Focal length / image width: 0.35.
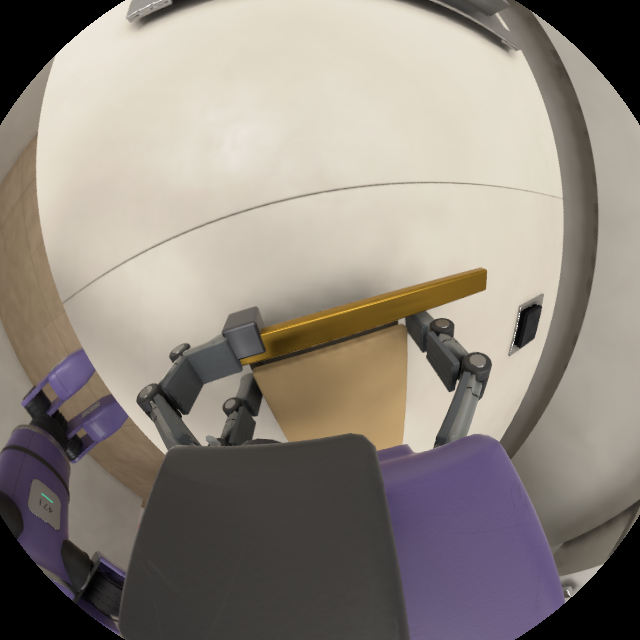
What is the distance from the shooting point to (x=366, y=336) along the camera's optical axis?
0.150 metres

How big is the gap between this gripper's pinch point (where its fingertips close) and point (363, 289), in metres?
0.071

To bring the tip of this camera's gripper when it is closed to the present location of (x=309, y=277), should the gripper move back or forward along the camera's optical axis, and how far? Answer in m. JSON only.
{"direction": "forward", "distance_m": 0.030}

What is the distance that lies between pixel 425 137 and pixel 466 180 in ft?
0.213

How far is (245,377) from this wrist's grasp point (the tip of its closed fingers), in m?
0.068

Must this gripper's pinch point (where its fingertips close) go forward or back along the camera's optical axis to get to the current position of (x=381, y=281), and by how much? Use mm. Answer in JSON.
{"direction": "forward", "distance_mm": 44}

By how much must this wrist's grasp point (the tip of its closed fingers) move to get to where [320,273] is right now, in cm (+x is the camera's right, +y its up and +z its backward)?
(-0.2, 5.3, -3.0)

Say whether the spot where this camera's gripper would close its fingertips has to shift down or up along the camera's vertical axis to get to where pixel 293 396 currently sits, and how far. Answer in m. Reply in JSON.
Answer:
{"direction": "down", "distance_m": 0.039}

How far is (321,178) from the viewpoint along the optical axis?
15.2cm

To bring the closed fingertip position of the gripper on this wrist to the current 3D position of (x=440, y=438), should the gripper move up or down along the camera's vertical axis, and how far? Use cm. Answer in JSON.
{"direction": "down", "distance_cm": 2.6}

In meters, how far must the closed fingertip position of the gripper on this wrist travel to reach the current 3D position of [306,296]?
0.052

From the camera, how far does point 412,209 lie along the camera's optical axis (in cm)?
17.6

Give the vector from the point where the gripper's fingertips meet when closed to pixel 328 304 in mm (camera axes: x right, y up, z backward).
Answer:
(5, 29, -43)

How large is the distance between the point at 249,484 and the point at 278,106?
0.697 ft

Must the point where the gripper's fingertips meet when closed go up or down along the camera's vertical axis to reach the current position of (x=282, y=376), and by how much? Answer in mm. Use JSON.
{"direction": "down", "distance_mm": 22}

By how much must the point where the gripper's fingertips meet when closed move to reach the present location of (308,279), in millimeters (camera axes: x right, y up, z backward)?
(-12, 48, -30)

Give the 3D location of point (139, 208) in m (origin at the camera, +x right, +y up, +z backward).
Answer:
(-0.148, 0.091, -0.127)

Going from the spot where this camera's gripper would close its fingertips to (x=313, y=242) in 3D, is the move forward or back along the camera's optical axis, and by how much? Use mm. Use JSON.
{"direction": "forward", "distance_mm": 19}

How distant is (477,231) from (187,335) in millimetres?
318

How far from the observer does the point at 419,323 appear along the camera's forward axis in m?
0.125
